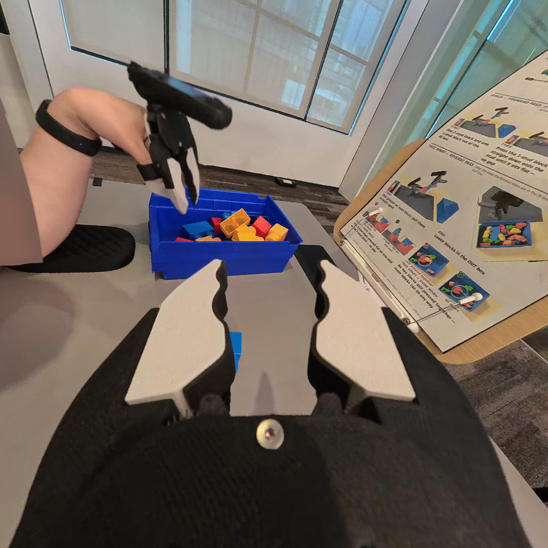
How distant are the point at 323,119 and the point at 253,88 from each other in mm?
970

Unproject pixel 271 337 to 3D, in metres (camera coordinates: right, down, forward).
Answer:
(-0.004, 0.116, 0.418)

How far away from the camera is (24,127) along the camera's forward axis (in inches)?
74.53

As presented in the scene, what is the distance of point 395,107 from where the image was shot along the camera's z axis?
2.73 m

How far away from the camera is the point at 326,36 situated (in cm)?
237.4

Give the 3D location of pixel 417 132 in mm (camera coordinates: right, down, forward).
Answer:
(2156, -2126, 3463)

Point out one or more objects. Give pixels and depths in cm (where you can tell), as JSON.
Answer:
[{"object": "bin", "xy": [222, 258]}, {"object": "blue block", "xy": [235, 350]}, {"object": "black wristband", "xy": [68, 133], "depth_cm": 29.5}, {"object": "printed instruction board", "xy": [444, 237], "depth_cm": 34.1}]

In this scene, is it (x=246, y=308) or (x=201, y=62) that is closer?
(x=246, y=308)

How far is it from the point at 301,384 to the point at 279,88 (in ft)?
10.22

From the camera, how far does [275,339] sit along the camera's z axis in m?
0.42

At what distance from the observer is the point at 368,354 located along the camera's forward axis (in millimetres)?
73

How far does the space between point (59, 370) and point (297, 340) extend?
347 mm

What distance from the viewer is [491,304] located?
285mm

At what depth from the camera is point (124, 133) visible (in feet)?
1.01

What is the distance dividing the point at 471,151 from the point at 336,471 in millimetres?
468

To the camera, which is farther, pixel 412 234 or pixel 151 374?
pixel 412 234

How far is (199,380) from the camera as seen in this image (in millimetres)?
65

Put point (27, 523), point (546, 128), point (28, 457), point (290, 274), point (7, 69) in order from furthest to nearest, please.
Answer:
point (7, 69) > point (290, 274) > point (546, 128) > point (28, 457) > point (27, 523)
